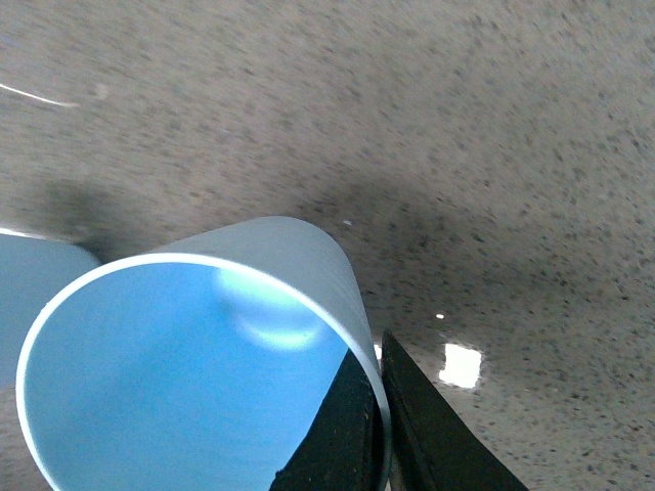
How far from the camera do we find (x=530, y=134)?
17.4 cm

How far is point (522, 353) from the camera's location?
6.96 inches

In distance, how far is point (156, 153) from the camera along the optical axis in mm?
204

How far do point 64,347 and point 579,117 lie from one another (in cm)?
20.0

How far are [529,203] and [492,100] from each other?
47 millimetres

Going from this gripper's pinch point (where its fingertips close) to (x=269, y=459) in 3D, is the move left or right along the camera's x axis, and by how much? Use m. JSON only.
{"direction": "left", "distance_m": 0.025}

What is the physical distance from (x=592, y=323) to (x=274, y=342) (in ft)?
0.443

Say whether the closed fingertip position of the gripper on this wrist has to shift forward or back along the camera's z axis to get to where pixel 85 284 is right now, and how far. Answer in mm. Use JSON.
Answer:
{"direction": "back", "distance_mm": 20}

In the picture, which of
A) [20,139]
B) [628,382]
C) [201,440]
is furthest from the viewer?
[20,139]

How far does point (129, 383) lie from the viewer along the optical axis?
0.114 m

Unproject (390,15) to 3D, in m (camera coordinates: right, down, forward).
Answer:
(0.028, -0.106, 0.183)

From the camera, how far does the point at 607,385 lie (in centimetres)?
17.2

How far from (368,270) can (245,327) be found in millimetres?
60

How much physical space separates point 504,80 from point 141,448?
0.191 metres

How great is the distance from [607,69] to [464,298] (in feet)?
0.371

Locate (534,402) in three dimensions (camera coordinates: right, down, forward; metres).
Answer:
(0.090, 0.066, 0.177)

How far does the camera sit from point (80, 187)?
0.211 metres

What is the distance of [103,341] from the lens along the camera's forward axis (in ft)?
0.339

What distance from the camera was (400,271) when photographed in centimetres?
18.4

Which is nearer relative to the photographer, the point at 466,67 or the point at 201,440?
the point at 201,440

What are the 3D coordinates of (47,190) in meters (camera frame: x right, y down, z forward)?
(-0.149, -0.032, 0.214)

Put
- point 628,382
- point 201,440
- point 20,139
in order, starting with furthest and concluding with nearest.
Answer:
1. point 20,139
2. point 628,382
3. point 201,440

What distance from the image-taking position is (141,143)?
20.5 centimetres

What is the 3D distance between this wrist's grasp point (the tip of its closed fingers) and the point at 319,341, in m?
0.069

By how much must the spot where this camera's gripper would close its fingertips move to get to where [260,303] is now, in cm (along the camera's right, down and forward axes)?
(-3.6, 0.0, 7.0)

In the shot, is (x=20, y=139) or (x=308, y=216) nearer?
(x=308, y=216)
